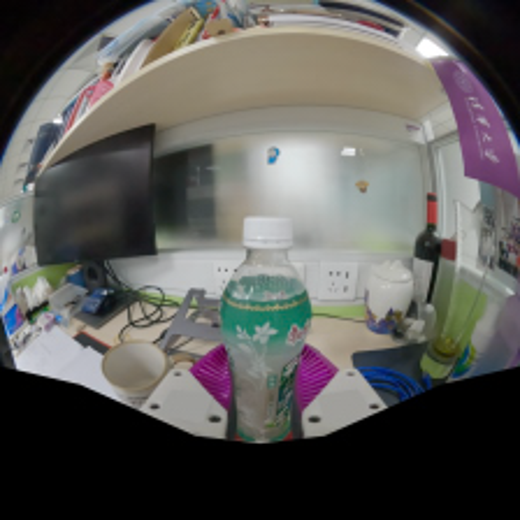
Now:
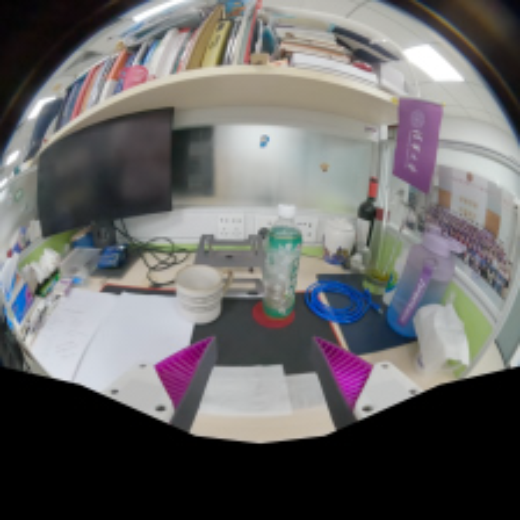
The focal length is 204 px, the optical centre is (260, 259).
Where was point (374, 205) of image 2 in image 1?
[435, 236]
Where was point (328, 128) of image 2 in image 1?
[359, 130]
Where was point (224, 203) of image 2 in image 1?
[225, 245]
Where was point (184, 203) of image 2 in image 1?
[179, 245]
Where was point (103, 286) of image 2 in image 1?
[78, 332]
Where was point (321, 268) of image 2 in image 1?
[361, 341]
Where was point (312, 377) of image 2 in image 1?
out of view
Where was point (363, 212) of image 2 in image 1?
[421, 248]
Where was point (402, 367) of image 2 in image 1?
out of view
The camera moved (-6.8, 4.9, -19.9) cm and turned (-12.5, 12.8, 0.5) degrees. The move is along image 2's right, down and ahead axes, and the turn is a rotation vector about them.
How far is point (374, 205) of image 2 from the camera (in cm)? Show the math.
Match in image 1: (435, 236)
Lens distortion: too large to triangulate
Depth by eye: about 54.6 cm
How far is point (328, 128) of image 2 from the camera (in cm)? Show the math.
Match in image 1: (359, 130)
Lens distortion: too large to triangulate
Depth by eye: about 49.9 cm
